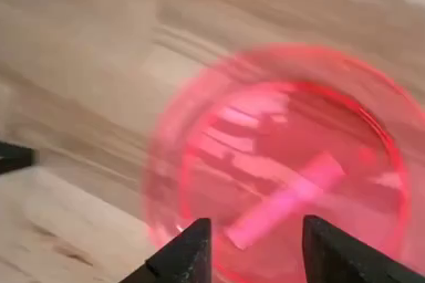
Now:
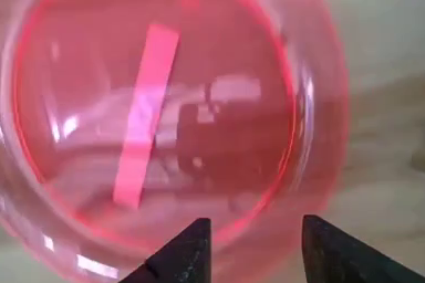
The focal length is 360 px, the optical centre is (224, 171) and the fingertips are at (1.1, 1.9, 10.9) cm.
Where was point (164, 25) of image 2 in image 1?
[334, 157]
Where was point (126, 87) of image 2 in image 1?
[289, 172]
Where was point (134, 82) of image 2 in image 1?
[298, 170]
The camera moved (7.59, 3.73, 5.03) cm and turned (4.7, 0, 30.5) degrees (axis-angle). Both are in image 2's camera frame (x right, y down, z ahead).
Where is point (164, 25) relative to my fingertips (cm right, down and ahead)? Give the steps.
Match in image 1: (334, 157)
Lens distortion: small
With the camera's turn undone = (334, 157) rotated by (-4.7, 0, -30.5) degrees = (319, 132)
Shift in x = 319 - 164 = 155 px
Pixels from centre = 319 - 224 = 95 px
Depth = (focal length * move right - pixels from centre * move ahead) / shift = (360 * 7.59 - 95 * 5.03) / 155 = (2732.4 - 477.85) / 155 = 2254.55 / 155 = 14.5 cm
Right of the camera = (x - centre x) * depth / focal length = (164 - 224) * 14.5 / 360 = -2.4 cm
Down from the camera = (y - centre y) * depth / focal length = (25 - 171) * 14.5 / 360 = -5.9 cm
From the fingertips = (right, down, depth) - fingertips = (-2.4, -5.9, 14.5) - (1.1, 1.9, 10.9) = (-3.5, -7.8, 3.6) cm
Would the fingertips close on that exact spot? no
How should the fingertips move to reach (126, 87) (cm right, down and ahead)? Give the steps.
Match in image 1: (289, 172)
Lens distortion: small
With the camera's turn undone = (289, 172) rotated by (-4.7, 0, -30.5) degrees = (288, 167)
Shift in x = 288 - 126 = 162 px
Pixels from centre = 288 - 224 = 64 px
Depth = (focal length * move right - pixels from centre * move ahead) / shift = (360 * 7.59 - 64 * 5.03) / 162 = (2732.4 - 321.92) / 162 = 2410.48 / 162 = 14.9 cm
Right of the camera = (x - centre x) * depth / focal length = (126 - 224) * 14.9 / 360 = -4.1 cm
Down from the camera = (y - centre y) * depth / focal length = (87 - 171) * 14.9 / 360 = -3.5 cm
From the fingertips = (right, down, depth) - fingertips = (-4.1, -3.5, 14.9) - (1.1, 1.9, 10.9) = (-5.2, -5.4, 4.0) cm
Would the fingertips close on that exact spot? no
